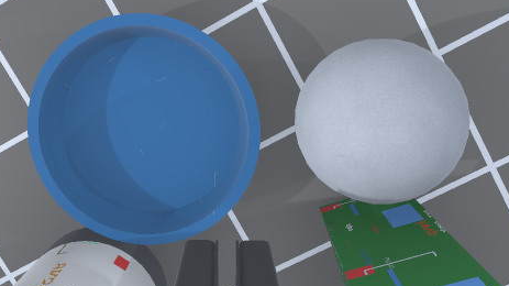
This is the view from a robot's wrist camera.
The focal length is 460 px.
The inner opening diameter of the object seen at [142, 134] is 8 centimetres.
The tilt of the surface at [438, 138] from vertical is 67 deg.
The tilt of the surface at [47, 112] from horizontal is 75 deg.
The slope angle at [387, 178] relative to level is 28 deg.
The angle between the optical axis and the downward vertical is 13 deg.
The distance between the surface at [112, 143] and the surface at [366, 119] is 11 centimetres.
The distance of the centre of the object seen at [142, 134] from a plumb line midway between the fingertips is 5 centimetres.
